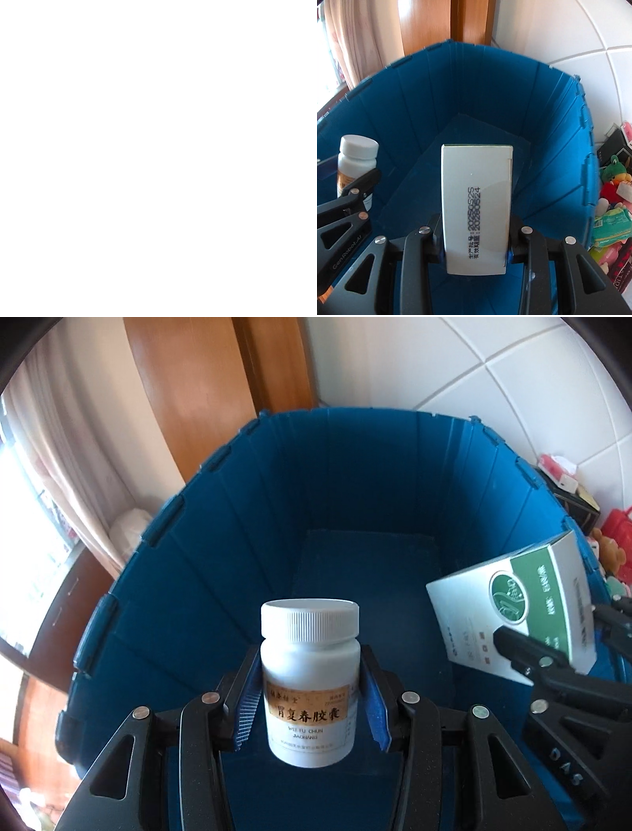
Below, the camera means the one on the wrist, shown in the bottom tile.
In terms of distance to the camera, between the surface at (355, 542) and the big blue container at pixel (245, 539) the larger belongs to the surface at (355, 542).
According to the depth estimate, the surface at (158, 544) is 17.8 centimeters from the camera.
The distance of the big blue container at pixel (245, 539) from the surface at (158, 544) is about 14.6 centimeters.
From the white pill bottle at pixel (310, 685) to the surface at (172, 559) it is 17.7 centimeters.
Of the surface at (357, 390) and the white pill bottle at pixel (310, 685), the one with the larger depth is the surface at (357, 390).
